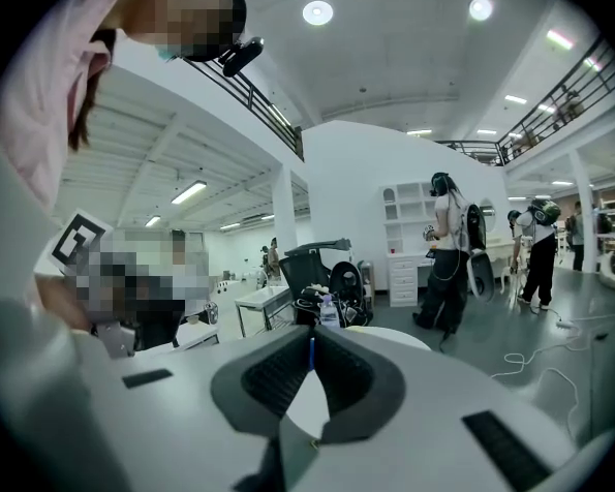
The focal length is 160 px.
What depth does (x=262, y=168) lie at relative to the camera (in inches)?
106.30

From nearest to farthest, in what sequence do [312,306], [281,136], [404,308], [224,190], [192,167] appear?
1. [312,306]
2. [404,308]
3. [192,167]
4. [281,136]
5. [224,190]

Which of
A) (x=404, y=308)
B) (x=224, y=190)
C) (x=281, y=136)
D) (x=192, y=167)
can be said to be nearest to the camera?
(x=404, y=308)

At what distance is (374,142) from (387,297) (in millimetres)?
2798

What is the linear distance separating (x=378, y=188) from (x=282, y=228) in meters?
1.69

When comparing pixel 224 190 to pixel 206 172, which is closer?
pixel 206 172

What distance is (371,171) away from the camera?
2467 mm

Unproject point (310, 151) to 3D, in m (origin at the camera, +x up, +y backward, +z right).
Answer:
(1.982, -2.968, 0.055)

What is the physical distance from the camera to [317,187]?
2926mm

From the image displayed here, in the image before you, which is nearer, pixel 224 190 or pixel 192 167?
pixel 192 167

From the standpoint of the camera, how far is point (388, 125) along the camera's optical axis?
14.918 ft

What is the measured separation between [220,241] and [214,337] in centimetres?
524.9

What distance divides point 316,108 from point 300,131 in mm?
2638

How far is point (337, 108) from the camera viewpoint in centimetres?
450.9

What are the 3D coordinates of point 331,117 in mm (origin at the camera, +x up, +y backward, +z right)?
(4910, -4901, 866)

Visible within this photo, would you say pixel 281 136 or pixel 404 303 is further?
pixel 281 136

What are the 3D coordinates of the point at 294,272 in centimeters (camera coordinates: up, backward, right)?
(-21.3, -124.0, -10.9)

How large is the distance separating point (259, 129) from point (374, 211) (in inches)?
83.77

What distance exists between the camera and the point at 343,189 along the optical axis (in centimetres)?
270.1

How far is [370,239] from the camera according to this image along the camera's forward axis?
2.51 meters

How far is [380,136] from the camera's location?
93.38 inches

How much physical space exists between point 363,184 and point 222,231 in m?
5.29

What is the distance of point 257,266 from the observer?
5.30 m
